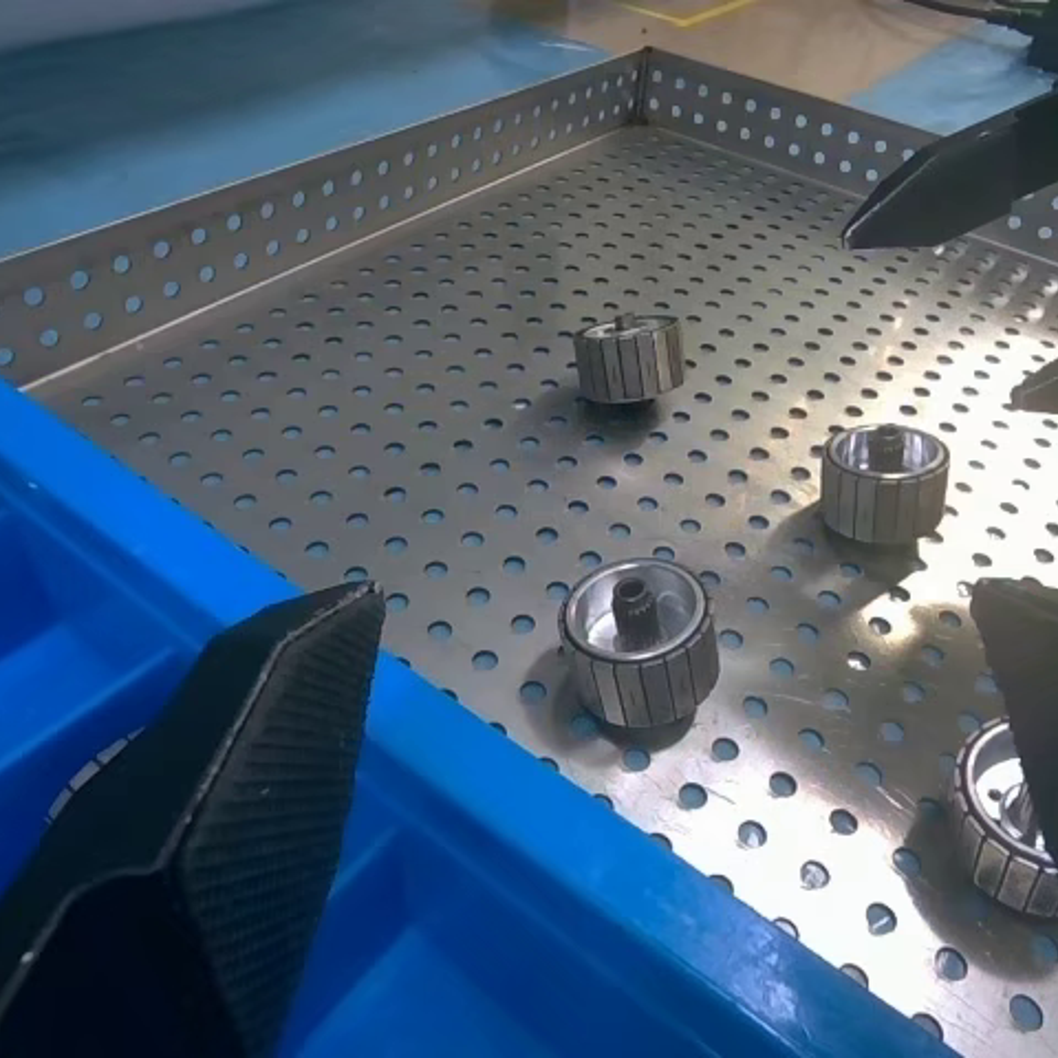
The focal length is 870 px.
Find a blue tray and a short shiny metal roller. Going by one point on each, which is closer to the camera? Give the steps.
Blue tray: at (505, 920), depth ≈ 12.8 cm
Short shiny metal roller: at (627, 353), depth ≈ 27.2 cm
Compare the depths: 12.8 < 27.2
Answer: blue tray
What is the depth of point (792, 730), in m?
0.21
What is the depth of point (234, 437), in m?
0.27
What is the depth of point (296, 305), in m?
0.33
